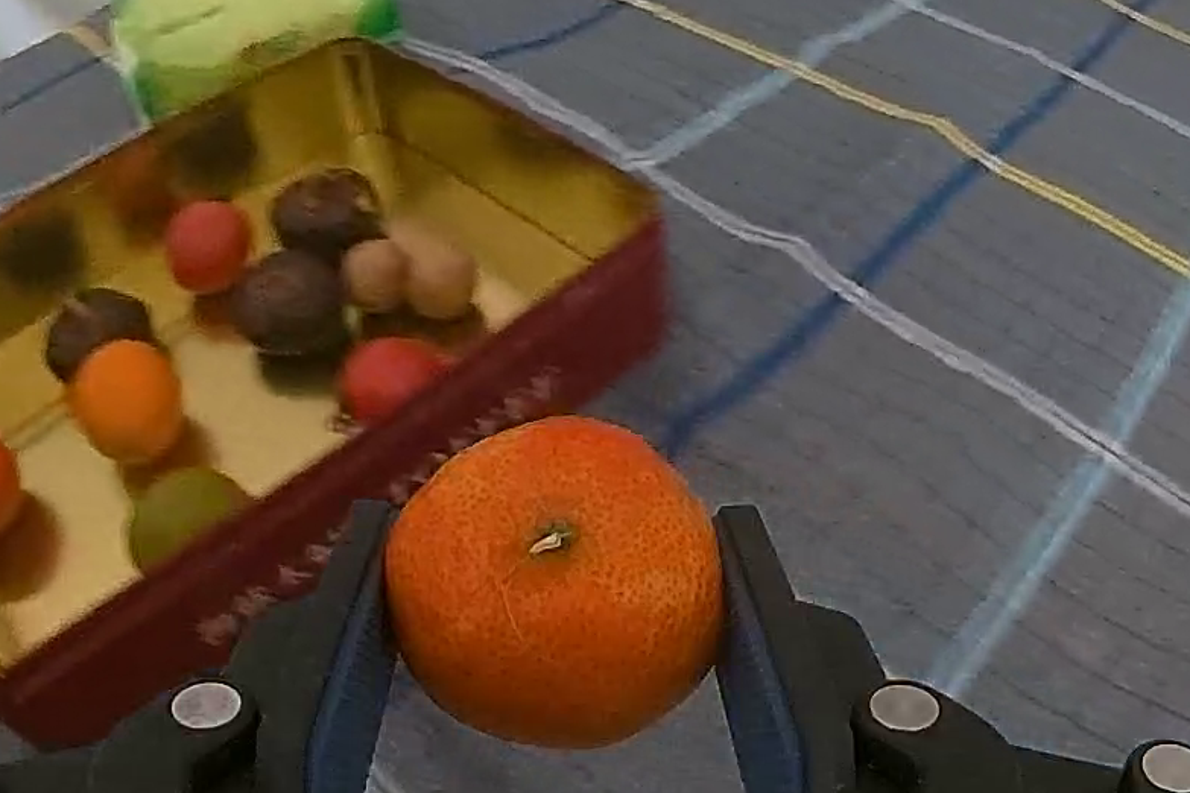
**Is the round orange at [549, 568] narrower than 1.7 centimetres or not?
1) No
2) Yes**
1

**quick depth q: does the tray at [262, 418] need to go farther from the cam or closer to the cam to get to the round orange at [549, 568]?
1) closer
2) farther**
1

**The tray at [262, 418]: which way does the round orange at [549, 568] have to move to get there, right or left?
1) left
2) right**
1

